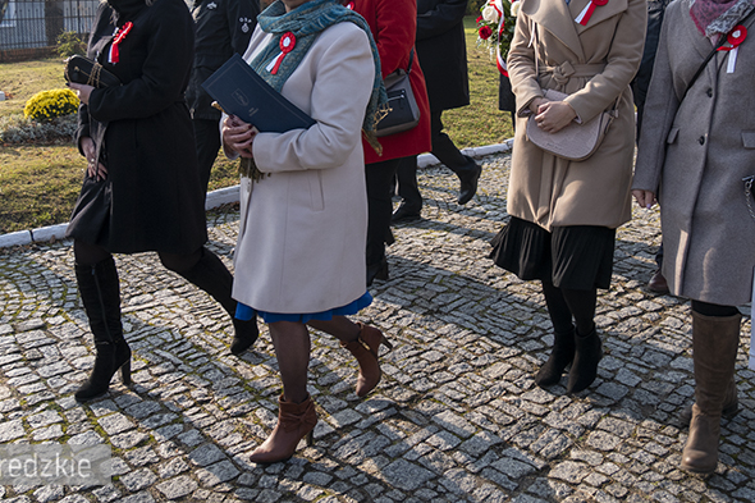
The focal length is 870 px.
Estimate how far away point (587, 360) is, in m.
3.096
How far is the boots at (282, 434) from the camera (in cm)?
265.5
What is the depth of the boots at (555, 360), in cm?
317.0
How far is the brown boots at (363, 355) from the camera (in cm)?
308.0
